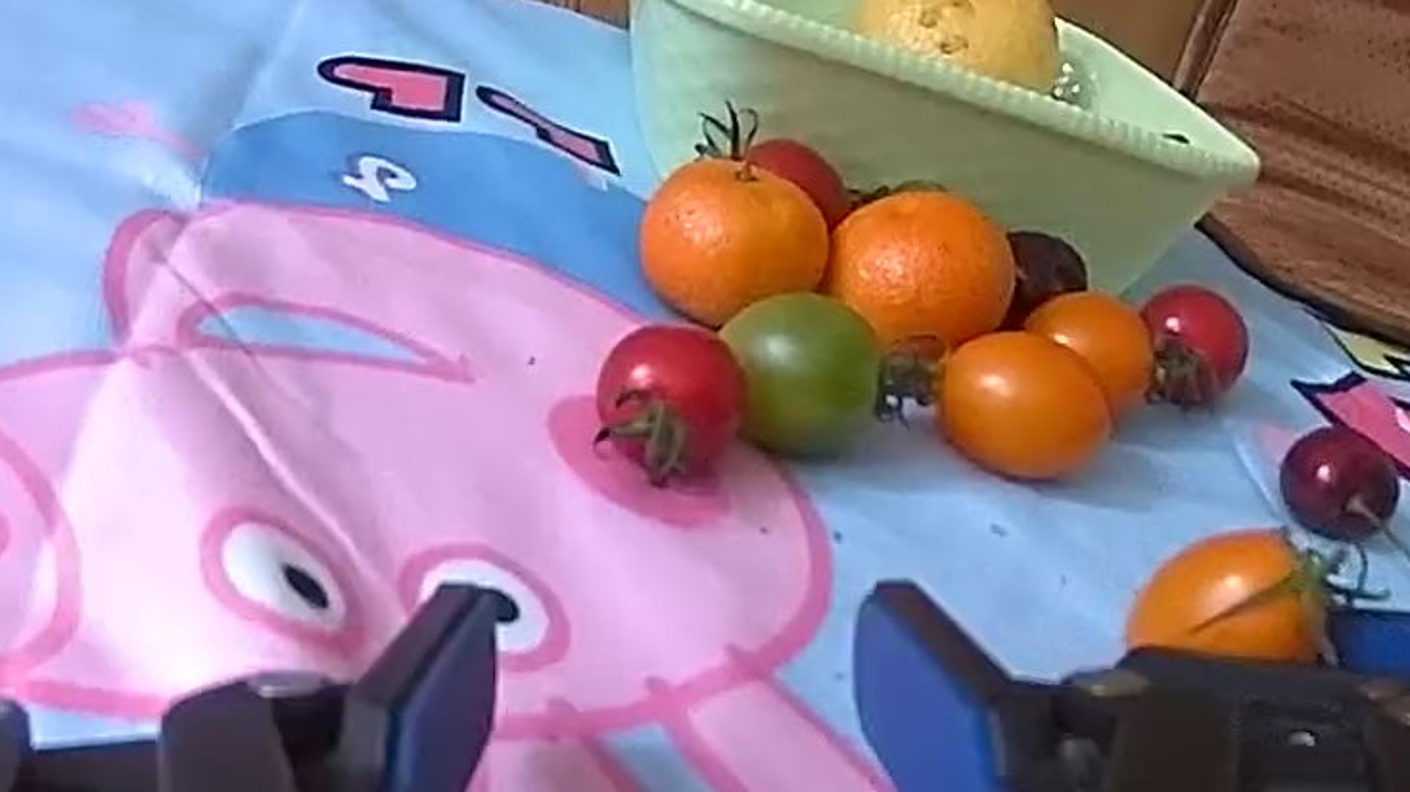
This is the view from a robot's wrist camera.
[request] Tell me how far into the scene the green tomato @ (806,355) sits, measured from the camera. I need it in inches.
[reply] Depth: 10 in.
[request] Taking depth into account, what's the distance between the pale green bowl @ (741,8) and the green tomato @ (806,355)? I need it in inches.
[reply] Around 4 in, point to point.
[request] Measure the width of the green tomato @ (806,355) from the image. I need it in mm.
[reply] Around 25 mm across.
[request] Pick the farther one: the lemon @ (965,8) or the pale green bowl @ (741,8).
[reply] That would be the lemon.
